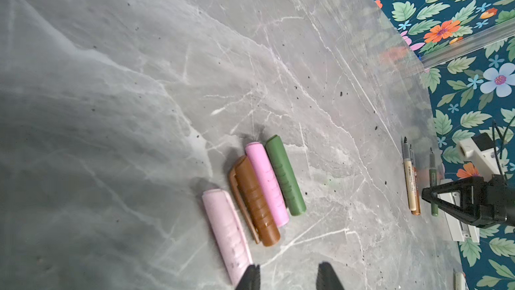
Down or up — which way should the gripper shift in the frame to retreat from the pale pink cap at (255, 152)? -> down
Keeping the gripper fixed, which way in the image must the pale pink cap at (255, 152) be moved to line up with it: left or right? -> right
How must the brown cap at (242, 177) translate in the camera frame (left/right, up/down, forward/back) to arrive where the pale pink cap at (255, 152) is? Measure in millimeters. Count left and down and forward as positive. -> -7, -15, +10
